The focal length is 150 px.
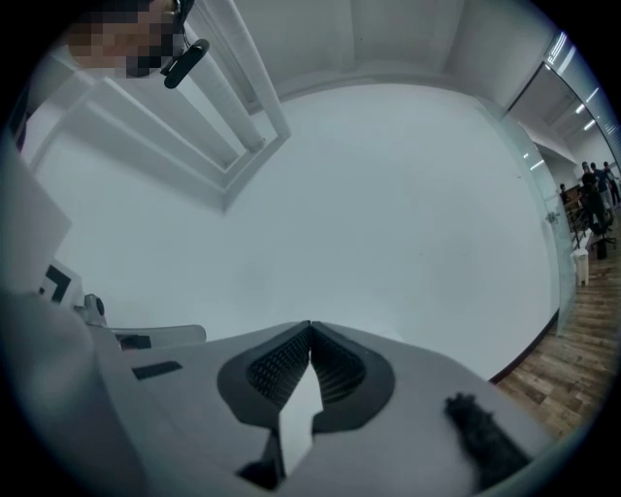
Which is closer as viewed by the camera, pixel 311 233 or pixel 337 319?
pixel 337 319

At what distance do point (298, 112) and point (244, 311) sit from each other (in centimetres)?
143.8

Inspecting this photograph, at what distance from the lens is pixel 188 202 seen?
1.998 ft

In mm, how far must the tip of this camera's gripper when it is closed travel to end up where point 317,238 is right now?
601

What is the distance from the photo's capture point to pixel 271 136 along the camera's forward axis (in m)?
0.894

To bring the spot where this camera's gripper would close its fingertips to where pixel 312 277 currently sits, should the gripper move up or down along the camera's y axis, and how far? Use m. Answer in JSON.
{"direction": "down", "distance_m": 0.081}

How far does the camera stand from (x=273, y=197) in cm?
79.0

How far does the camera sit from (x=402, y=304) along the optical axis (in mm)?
575

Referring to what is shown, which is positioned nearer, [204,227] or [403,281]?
[403,281]

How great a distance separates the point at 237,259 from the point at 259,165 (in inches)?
24.34

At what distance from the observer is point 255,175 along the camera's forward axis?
0.849 m

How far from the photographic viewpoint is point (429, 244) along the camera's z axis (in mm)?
591

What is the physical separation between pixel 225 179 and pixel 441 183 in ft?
4.494

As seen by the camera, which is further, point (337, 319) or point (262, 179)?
point (262, 179)

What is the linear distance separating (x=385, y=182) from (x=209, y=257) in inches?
40.04

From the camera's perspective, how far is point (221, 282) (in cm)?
74.5

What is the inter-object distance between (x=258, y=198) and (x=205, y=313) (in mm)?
679

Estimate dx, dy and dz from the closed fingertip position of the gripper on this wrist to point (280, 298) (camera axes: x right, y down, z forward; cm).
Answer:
(-14.4, 19.1, 57.7)

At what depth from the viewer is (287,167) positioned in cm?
80.9

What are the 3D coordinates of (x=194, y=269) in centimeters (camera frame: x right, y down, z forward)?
(-56.3, 10.1, 59.0)

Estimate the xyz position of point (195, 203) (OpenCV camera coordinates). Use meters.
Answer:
(-0.630, -0.243, 0.653)

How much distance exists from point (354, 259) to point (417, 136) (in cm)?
91.8

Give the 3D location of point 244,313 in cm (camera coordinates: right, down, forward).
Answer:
(-36.3, 34.6, 70.5)

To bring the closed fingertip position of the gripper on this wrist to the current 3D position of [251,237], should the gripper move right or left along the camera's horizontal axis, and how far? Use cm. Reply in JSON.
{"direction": "left", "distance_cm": 32.5}

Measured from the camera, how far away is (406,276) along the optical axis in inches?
23.31
